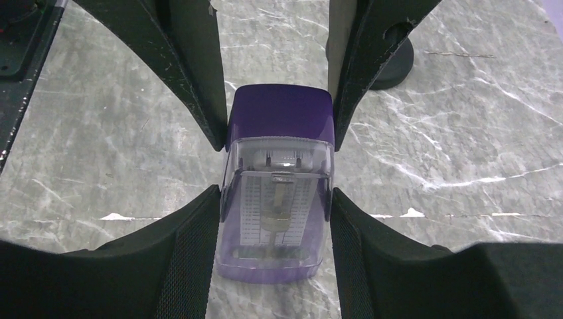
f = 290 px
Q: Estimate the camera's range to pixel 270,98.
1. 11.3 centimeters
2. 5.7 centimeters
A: 1
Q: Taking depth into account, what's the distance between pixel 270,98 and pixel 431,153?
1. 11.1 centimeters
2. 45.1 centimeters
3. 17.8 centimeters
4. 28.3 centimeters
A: 4
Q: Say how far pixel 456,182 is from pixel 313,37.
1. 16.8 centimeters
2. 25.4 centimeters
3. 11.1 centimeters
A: 2
